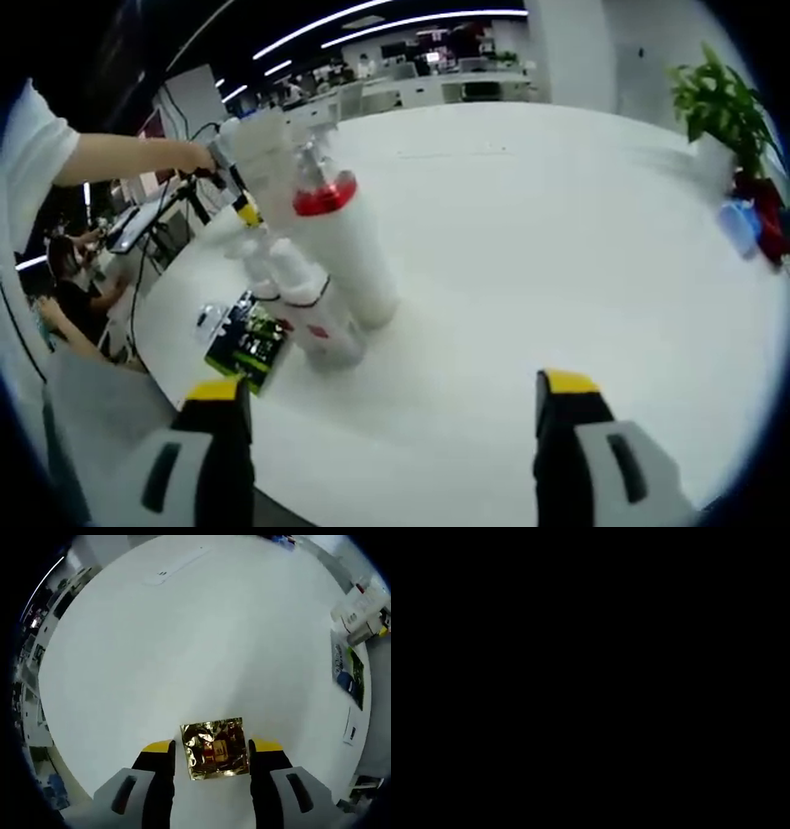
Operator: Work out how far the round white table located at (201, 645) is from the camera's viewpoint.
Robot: 14.0 centimeters
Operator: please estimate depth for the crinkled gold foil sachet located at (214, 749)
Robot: 11.7 centimeters
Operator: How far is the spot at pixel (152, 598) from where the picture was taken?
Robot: 16.0 centimeters
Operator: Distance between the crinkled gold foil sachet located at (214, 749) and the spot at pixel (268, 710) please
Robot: 7.0 centimeters
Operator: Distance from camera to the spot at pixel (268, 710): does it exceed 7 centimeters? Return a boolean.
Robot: true
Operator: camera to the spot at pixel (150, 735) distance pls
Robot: 12.2 centimeters
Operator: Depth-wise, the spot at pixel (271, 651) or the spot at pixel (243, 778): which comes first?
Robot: the spot at pixel (243, 778)
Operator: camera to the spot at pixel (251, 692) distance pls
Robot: 13.0 centimeters
